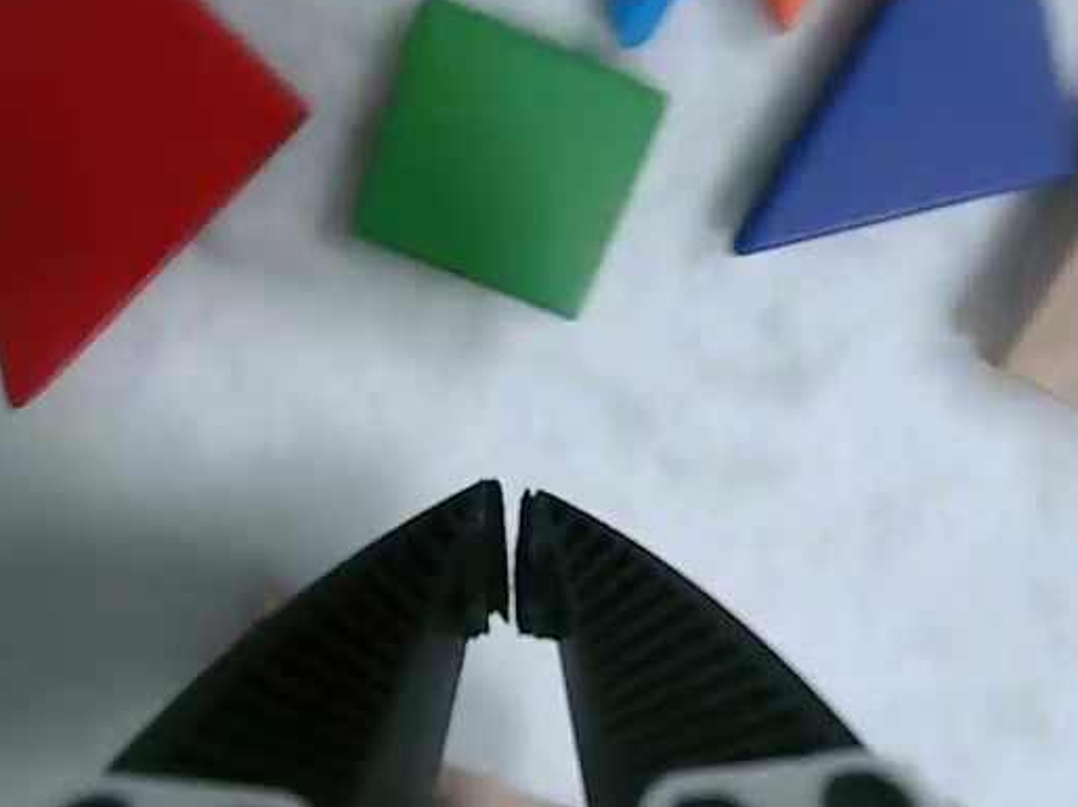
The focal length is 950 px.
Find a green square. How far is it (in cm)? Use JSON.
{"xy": [510, 154], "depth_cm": 13.5}
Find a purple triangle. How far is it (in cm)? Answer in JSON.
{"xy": [934, 93], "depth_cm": 13.2}
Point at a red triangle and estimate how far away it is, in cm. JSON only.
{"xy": [72, 105], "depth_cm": 13.4}
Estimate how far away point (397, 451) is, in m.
0.160
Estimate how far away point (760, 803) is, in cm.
7.6
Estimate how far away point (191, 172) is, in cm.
13.7
